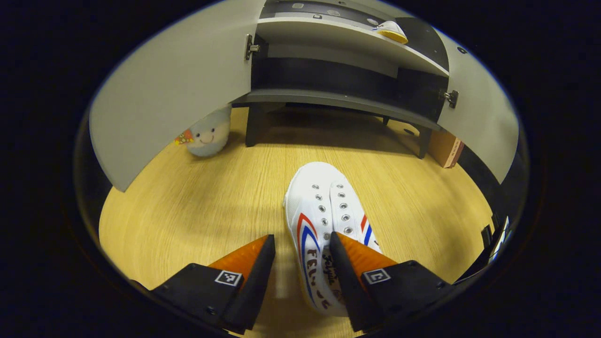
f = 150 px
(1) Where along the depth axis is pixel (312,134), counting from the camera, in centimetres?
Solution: It's roughly 35.6 cm from the lens.
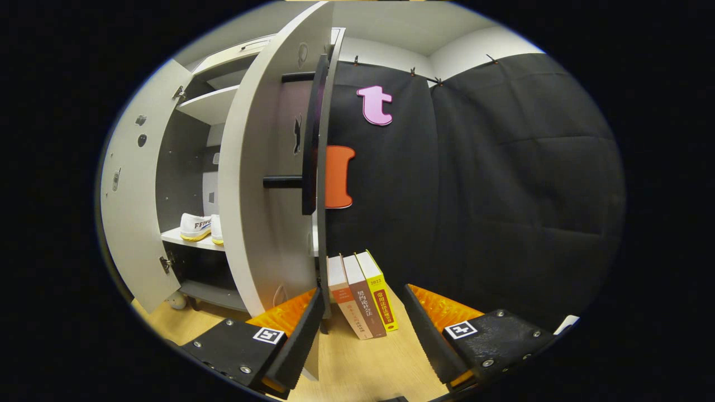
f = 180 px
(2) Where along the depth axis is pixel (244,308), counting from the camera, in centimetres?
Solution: It's roughly 31.8 cm from the lens.
